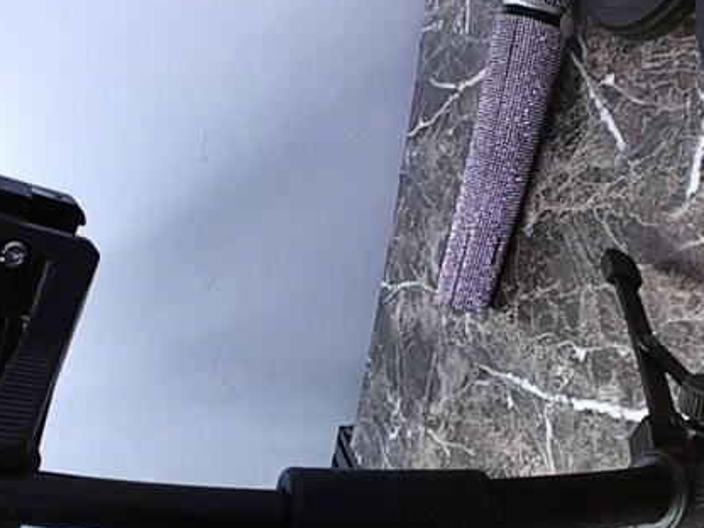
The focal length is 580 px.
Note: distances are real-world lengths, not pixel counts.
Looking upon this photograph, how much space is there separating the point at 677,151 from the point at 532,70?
0.365 ft

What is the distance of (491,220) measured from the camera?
339mm

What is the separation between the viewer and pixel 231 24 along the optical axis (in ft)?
1.991

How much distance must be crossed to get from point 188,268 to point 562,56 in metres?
0.461

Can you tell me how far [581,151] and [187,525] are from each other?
27.5 centimetres

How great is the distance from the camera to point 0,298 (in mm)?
124

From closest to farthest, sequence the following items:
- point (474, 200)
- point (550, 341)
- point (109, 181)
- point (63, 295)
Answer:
point (63, 295) < point (550, 341) < point (474, 200) < point (109, 181)

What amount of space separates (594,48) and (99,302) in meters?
0.561

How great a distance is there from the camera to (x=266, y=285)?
652 mm

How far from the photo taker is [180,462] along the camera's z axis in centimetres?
66.3

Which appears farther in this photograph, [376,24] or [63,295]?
[376,24]

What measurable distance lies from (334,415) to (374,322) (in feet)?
0.474

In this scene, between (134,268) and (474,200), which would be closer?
(474,200)

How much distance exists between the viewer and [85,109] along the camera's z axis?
586 mm

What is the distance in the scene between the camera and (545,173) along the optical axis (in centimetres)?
32.8

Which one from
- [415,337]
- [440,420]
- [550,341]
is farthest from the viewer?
[415,337]

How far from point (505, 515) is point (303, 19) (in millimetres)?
621

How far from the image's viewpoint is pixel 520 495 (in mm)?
103

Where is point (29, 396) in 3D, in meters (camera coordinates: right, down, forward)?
(-0.059, 0.025, 0.093)

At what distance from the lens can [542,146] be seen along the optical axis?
335 millimetres

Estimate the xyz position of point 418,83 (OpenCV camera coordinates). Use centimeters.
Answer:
(7.2, -18.9, 58.9)

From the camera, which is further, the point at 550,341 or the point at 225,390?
the point at 225,390

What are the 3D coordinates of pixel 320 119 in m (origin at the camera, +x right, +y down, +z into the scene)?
(-0.034, -0.163, 0.639)
